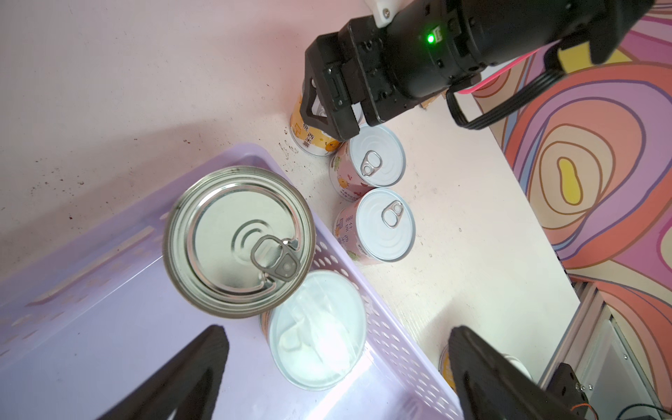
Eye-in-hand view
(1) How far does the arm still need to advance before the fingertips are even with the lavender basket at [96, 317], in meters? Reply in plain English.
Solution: 0.067 meters along the approach axis.
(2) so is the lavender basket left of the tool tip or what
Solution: yes
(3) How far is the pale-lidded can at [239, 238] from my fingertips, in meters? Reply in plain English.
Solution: 0.082 meters from the fingertips.
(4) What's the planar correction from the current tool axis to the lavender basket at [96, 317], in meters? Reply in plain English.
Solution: Shift 0.191 meters to the left and 0.070 meters down.
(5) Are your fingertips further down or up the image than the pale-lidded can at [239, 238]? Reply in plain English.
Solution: The fingertips are further down in the image.
